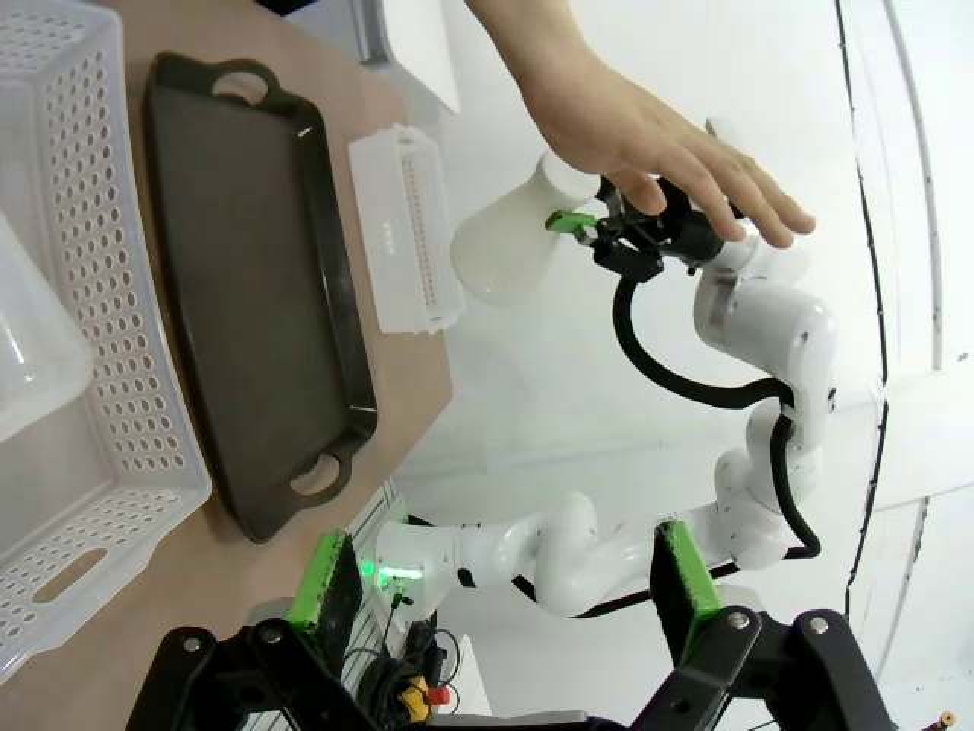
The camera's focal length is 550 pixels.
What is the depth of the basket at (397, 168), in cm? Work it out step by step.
Physical span ≈ 27.7 cm
Edge pixels: (389, 128), (424, 330)
Span in the image = √((424 - 389)² + (330 - 128)²) = 205 px
Distance from the camera = focal length · physical span / span in the image = 550 · 27.7 / 205 = 74.3 cm
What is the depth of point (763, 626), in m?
0.091
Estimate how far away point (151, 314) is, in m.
0.256
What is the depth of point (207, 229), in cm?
40.4
